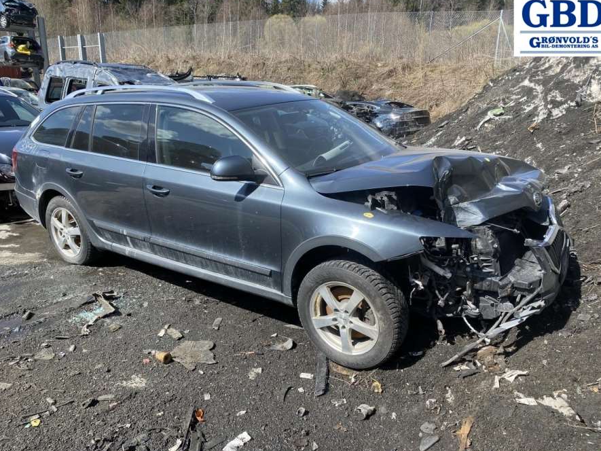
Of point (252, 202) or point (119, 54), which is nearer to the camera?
point (252, 202)

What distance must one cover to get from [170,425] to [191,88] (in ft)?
9.27

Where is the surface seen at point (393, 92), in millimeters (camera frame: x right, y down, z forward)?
(4383, -6285, 24227)

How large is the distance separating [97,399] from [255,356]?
1088mm

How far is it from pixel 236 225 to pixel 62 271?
8.47ft

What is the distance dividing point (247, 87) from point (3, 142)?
15.2ft

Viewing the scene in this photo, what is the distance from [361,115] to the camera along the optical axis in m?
15.1

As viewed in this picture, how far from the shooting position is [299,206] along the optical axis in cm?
349

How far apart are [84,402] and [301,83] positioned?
85.8 feet

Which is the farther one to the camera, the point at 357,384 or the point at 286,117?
the point at 286,117

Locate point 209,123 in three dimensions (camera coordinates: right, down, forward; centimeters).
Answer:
(-71, -80, 401)

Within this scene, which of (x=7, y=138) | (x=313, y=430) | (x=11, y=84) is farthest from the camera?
(x=11, y=84)

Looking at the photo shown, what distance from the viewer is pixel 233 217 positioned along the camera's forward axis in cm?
379

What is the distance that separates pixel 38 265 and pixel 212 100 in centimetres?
291

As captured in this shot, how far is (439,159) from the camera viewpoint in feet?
12.1

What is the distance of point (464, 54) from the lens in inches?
943

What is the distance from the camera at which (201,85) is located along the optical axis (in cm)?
481

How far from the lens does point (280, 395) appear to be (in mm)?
3302

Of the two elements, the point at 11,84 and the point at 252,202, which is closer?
the point at 252,202

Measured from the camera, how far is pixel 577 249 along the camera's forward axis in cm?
466

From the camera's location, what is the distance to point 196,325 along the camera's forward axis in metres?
4.20

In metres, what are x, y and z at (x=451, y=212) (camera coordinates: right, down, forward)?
(1.02, -0.08, 3.45)

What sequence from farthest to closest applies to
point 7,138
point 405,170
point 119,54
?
point 119,54, point 7,138, point 405,170
